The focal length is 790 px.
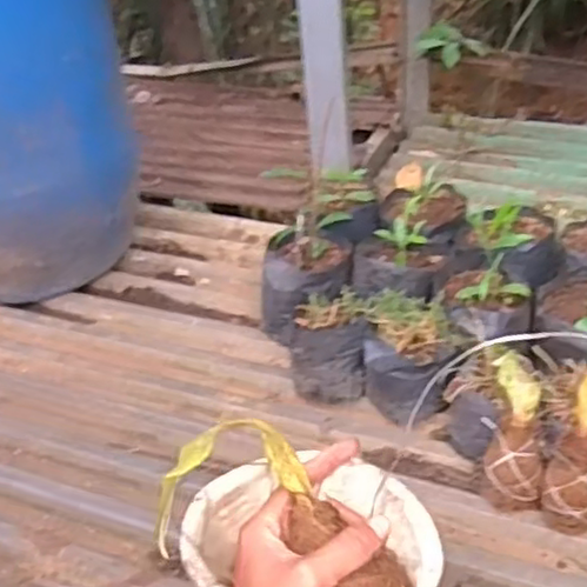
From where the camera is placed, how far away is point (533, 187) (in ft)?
5.324

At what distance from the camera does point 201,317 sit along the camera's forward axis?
4.512ft

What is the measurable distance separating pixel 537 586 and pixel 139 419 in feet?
2.020

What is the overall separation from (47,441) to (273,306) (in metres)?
0.386

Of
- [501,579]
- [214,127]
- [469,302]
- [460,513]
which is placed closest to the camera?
[501,579]

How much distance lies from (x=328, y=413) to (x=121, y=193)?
0.577 metres

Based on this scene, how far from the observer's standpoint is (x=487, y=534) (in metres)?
0.966

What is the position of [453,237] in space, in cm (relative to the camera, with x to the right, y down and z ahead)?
(25.7, -8.9, 126.5)

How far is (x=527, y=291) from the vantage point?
1.077 m

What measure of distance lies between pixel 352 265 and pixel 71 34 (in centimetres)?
56.0

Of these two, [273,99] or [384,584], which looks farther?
[273,99]

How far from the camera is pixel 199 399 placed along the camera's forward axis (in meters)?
1.210

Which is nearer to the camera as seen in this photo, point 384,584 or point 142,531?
point 384,584

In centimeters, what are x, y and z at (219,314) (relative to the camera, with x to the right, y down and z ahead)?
(-12.9, 3.9, 139.4)

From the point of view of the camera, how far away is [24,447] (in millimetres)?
1145

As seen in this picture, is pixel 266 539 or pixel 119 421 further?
pixel 119 421

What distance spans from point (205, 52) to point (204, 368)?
4.650ft

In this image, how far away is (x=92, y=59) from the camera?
4.309 feet

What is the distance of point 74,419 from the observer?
1.191 meters

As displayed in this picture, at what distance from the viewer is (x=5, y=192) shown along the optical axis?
1.267m

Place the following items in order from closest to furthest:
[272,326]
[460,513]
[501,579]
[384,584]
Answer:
[384,584] < [501,579] < [460,513] < [272,326]

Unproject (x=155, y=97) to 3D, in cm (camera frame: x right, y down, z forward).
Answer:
(-35.7, -50.9, 212.7)

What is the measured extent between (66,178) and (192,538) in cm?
73.6
